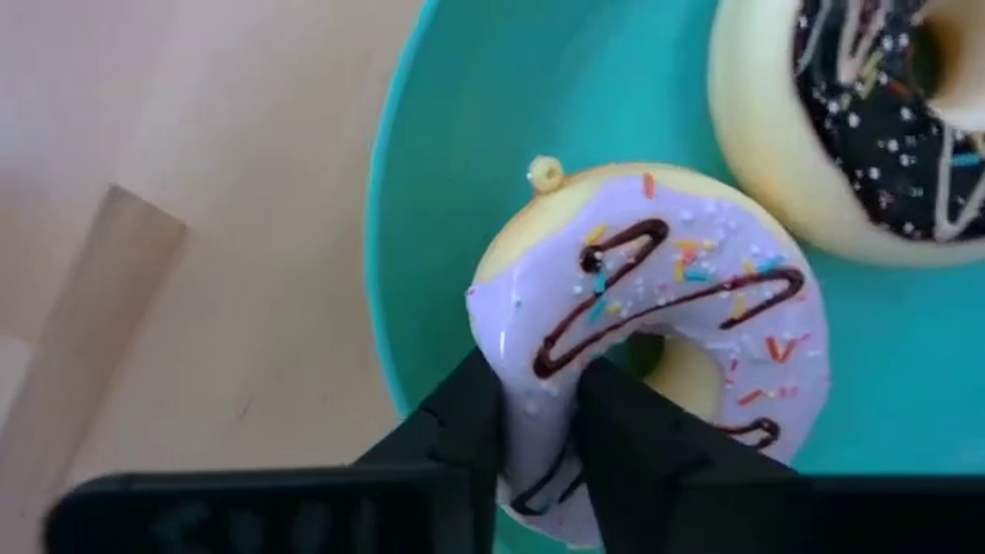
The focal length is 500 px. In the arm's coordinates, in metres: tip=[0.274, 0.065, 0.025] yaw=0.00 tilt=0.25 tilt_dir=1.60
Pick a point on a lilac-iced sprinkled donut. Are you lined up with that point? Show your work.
Lilac-iced sprinkled donut: at (676, 293)
Spot straight below the gripper: (542, 369)
Error right in the picture ≈ 0.022 m
Error up in the picture ≈ 0.019 m
Picture right, in the arm's axes = (cos(yaw), sin(yaw)) = (cos(0.00), sin(0.00)) = (1.000, 0.000)
Picture up, in the arm's axes = (-sin(yaw), cos(yaw)) = (0.000, 1.000)
Move = error right × picture right + error up × picture up = 0.022 × (1.000, 0.000) + 0.019 × (0.000, 1.000) = (0.022, 0.019) m
Target = tip + move = (0.274, 0.065) + (0.022, 0.019) = (0.296, 0.084) m
Length of the move = √(0.022² + 0.019²) = 0.029 m
Lined up (within 0.02 m)? 0.029 ≥ 0.02, so no
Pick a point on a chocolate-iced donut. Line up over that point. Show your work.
Chocolate-iced donut: at (862, 125)
Spot straight below the gripper: (542, 369)
Error right in the picture ≈ 0.060 m
Error up in the picture ≈ 0.050 m
Picture right, in the arm's axes = (cos(yaw), sin(yaw)) = (cos(0.00), sin(0.00)) = (1.000, 0.000)
Picture up, in the arm's axes = (-sin(yaw), cos(yaw)) = (0.000, 1.000)
Move = error right × picture right + error up × picture up = 0.060 × (1.000, 0.000) + 0.050 × (0.000, 1.000) = (0.060, 0.050) m
Target = tip + move = (0.274, 0.065) + (0.060, 0.050) = (0.334, 0.115) m
Length of the move = √(0.060² + 0.050²) = 0.078 m
Lined up before moving (within 0.02 m)? 0.078 ≥ 0.02, so no
